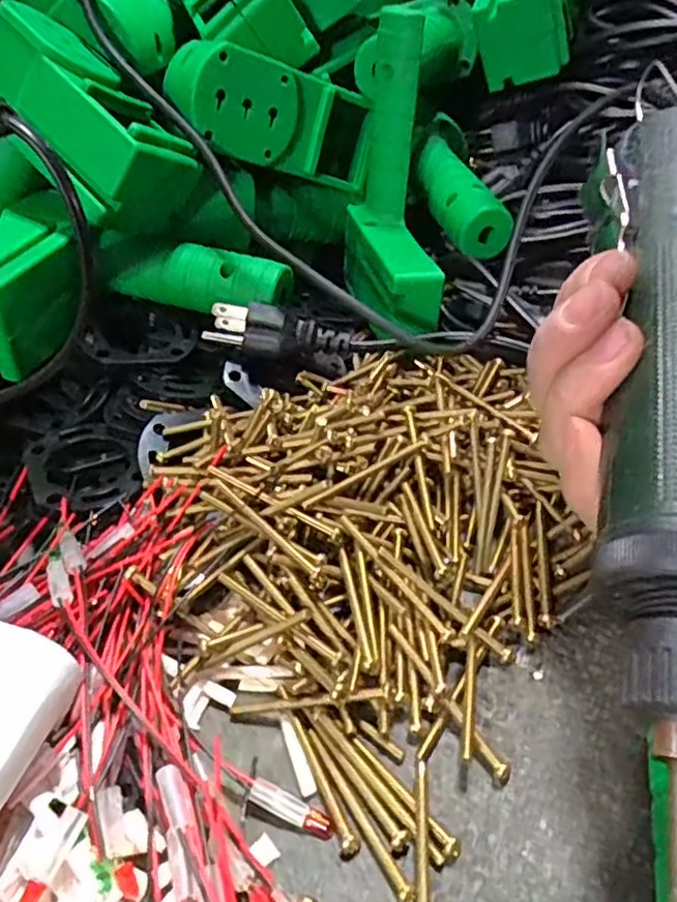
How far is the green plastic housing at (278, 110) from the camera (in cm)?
37.7
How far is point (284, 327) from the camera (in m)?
0.324
